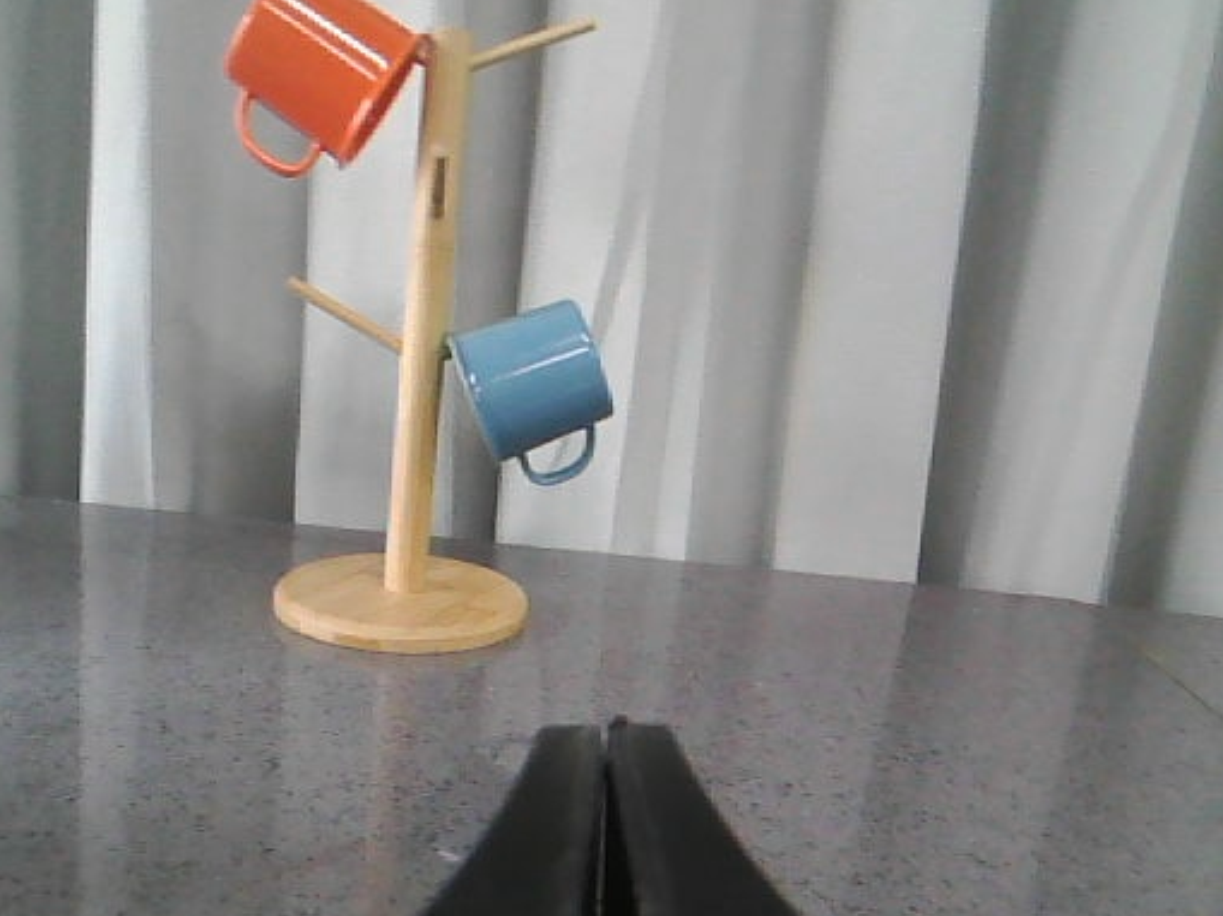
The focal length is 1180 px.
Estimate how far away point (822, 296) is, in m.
0.736
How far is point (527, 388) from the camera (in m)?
0.591
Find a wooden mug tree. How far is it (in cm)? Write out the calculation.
Position in the image: (402, 599)
Endpoints: (386, 651), (457, 30)
Apparent span = √((457 - 386)² + (651 - 30)²) = 625 px
Physical span ≈ 29.4 cm
Depth = focal length · physical span / apparent span = 1180 · 29.4 / 625 = 55.5 cm
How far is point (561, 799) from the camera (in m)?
0.096
